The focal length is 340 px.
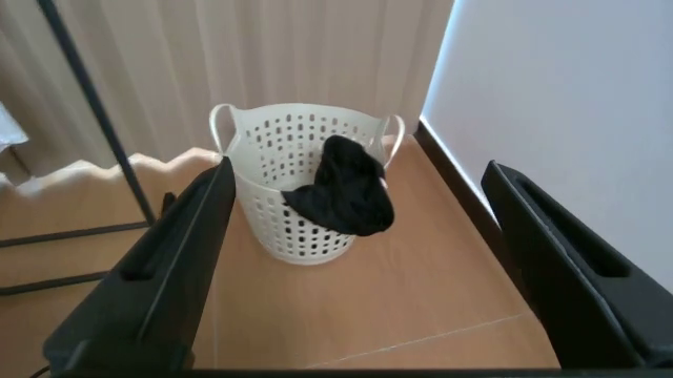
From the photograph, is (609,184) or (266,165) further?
(266,165)

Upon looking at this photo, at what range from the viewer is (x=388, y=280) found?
95.8 centimetres

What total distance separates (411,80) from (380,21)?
10.24 inches

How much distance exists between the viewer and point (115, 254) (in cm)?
94.7

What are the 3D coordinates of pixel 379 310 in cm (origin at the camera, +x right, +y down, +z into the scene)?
(11.2, 31.9, 89.3)

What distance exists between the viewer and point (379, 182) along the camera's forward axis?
711mm

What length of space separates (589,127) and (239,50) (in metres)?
0.917

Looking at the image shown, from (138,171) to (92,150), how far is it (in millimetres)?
152

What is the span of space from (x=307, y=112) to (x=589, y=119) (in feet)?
2.234

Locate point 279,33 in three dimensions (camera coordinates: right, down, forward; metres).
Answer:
(-0.166, -0.451, 0.996)

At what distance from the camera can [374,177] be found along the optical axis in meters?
0.721

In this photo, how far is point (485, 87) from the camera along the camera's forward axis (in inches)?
39.59

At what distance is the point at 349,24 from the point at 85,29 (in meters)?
0.720

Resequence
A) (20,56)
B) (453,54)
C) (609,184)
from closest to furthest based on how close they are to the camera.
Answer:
(609,184) < (20,56) < (453,54)

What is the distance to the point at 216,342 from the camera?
2.636 ft

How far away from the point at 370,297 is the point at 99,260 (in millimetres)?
750

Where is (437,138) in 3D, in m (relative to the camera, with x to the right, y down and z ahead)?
(0.383, -0.187, 1.293)

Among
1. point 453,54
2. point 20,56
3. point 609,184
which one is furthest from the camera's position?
point 453,54

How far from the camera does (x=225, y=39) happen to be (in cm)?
97.9

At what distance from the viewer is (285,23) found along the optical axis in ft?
3.229

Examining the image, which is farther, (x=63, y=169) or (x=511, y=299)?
(x=63, y=169)

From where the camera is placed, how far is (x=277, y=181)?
3.621ft
